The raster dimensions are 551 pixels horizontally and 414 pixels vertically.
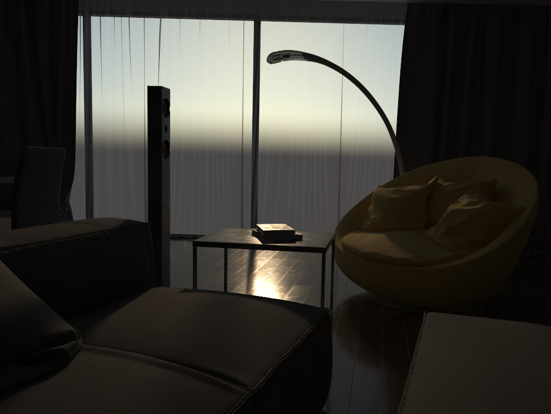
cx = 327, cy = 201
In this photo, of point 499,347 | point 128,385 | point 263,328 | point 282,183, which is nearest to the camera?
point 128,385

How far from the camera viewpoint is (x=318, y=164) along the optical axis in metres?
5.33

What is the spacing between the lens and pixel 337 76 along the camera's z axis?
5.21 meters

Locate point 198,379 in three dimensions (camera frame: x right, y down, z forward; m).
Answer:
(-0.31, 0.42, 1.13)

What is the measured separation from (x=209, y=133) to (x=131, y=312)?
4023 millimetres

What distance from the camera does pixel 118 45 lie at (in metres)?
5.21

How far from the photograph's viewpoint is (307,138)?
5306 mm

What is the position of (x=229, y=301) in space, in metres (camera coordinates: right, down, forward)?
(-0.34, 0.35, 1.66)

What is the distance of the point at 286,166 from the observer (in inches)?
208

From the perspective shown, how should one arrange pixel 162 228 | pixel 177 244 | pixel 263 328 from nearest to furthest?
pixel 263 328
pixel 162 228
pixel 177 244

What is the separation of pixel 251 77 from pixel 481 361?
4531 mm

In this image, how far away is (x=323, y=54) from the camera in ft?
16.9

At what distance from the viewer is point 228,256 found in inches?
177

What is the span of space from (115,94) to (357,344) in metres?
4.22

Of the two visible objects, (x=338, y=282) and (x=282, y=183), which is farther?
(x=282, y=183)

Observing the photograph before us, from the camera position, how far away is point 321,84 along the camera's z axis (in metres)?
5.19

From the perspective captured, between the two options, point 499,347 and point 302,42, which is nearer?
point 499,347

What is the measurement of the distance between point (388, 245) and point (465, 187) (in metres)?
0.71

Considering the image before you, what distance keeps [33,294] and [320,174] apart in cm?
416

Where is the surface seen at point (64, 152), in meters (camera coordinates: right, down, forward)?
(-1.69, -0.32, 3.04)

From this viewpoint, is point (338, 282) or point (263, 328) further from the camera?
point (338, 282)

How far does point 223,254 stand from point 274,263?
623mm

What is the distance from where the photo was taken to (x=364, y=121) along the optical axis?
5.26 meters
